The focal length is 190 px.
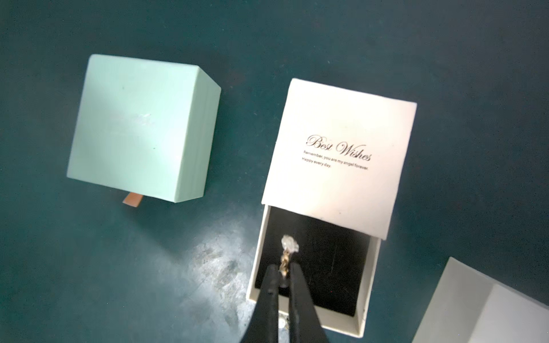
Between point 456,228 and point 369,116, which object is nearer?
point 369,116

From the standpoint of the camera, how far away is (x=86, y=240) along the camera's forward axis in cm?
18.8

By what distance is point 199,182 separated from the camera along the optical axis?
0.17 metres

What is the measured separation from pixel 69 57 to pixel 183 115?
0.18 m

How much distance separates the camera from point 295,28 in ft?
0.57

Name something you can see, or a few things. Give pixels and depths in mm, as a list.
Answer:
- cream jewelry box (341,154): 125 mm

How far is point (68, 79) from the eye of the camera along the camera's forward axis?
0.666 ft

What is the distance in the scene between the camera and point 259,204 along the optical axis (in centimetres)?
16.7

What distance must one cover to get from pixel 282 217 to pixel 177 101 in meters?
0.11

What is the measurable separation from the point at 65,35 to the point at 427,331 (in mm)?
419

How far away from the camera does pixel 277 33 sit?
175 millimetres

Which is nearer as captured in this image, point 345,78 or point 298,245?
point 298,245

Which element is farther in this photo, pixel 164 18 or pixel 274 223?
pixel 164 18

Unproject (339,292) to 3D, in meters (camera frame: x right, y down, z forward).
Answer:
(0.045, 0.081, 0.135)

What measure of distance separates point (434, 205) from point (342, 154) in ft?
0.30

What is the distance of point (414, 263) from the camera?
0.487 feet

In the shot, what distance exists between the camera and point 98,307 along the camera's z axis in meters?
0.18

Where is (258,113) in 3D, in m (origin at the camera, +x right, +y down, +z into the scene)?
(-0.016, -0.047, 0.172)
